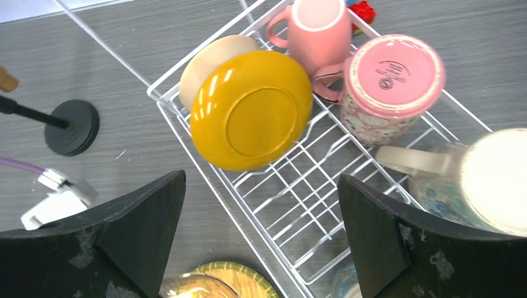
**Question:** In comparison with the beige bowl at (231, 46), is the cream mug at (467, 178) positioned left or right in the photo?
**Answer:** right

**Question:** gripper close to the pink mug at (392, 72): should it move right or left to back off?
**Answer:** left

**Question:** To drag the cream mug at (467, 178) across to the beige bowl at (231, 46), does it go up or down in the image?
**Answer:** up

**Question:** Please say whether the pink mug at (392, 72) appears left or right of the yellow plate at (253, 102) in the photo.
**Answer:** right

**Question:** Okay, so there's the yellow plate at (253, 102). Is the cream mug at (467, 178) closer to the camera than that, or farther?
**Answer:** closer

**Question:** To drag the cream mug at (467, 178) across to the pink mug at (392, 72), does it go up or down in the image?
**Answer:** up

